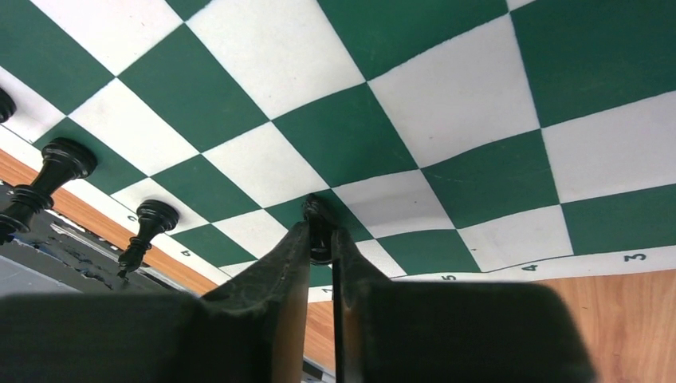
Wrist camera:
[request] The board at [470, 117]: nearer than 10 cm to the end effector's fingertips? Return a boolean.
[reply] True
[request] What side-to-side motion aligns the claw with the black pawn at [158, 215]?
[reply] Left: 7.9 cm.
[request] I'd like the distance from the camera to the black pawn at [158, 215].
[reply] 16.4 cm.
